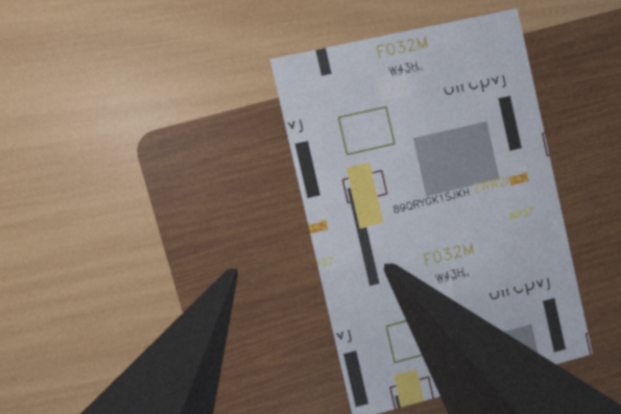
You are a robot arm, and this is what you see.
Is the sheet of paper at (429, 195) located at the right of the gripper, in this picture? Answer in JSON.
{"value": true}
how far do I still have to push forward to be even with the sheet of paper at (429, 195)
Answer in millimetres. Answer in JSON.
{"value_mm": 105}
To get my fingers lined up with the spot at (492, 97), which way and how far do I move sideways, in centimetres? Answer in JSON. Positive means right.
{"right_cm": 16.2}
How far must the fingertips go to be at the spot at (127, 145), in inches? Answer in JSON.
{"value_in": 6.9}
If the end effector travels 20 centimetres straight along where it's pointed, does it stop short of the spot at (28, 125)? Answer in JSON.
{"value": false}
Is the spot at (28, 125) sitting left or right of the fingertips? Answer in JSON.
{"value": "left"}
